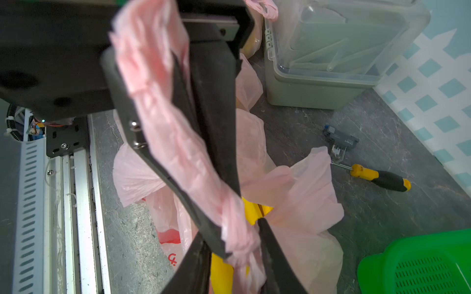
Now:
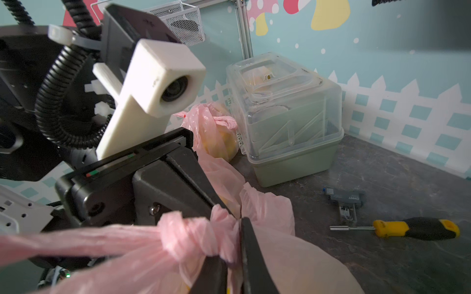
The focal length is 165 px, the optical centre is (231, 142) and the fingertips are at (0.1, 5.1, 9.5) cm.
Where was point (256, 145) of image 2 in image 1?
[292, 54]
